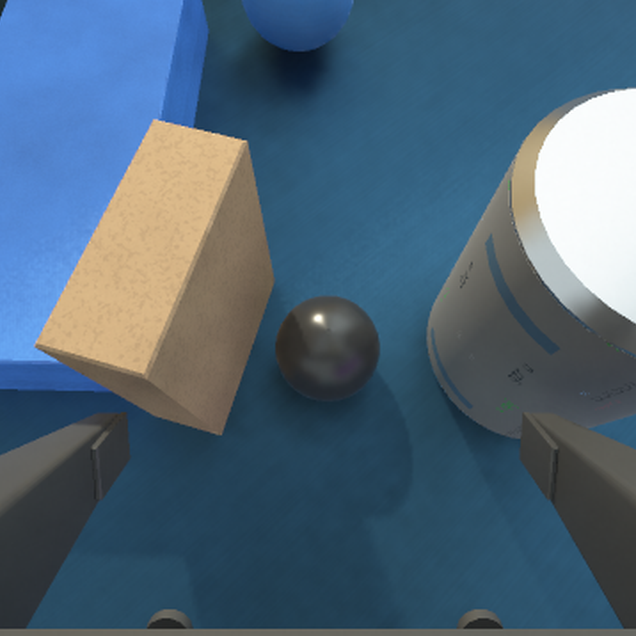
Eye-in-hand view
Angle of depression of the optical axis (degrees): 71 degrees
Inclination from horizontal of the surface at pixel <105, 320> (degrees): 0 degrees
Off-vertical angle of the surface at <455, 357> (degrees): 0 degrees
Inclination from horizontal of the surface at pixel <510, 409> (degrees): 90 degrees
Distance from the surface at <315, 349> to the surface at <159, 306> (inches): 2.7 in
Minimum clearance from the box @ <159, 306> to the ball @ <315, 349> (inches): 0.5 in
